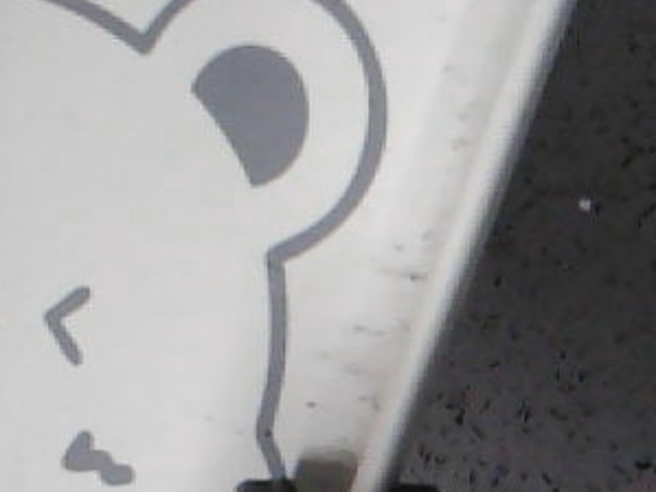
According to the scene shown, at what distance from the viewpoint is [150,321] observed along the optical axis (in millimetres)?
134

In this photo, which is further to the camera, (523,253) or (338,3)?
(523,253)

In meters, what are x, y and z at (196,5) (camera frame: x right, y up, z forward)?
(-0.016, 0.029, 0.132)

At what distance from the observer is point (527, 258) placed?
246 millimetres

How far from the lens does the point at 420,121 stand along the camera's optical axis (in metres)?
0.121

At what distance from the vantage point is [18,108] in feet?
0.465

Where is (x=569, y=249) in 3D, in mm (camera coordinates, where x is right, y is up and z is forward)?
(55, -1, 243)

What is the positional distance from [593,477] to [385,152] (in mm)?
133

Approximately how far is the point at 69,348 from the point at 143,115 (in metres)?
0.031

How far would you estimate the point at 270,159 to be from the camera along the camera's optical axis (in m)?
0.128

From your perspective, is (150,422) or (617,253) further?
(617,253)

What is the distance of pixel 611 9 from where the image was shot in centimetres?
25.3

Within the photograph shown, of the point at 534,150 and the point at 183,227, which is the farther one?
the point at 534,150

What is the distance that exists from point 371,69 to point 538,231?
132 millimetres

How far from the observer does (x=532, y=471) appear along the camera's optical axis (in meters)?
0.234

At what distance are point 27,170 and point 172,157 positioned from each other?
0.021 m

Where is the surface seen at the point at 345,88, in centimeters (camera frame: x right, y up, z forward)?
(0.2, 1.8, 12.5)

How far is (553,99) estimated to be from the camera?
0.829 ft

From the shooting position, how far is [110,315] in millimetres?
136

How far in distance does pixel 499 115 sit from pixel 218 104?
3.5 centimetres
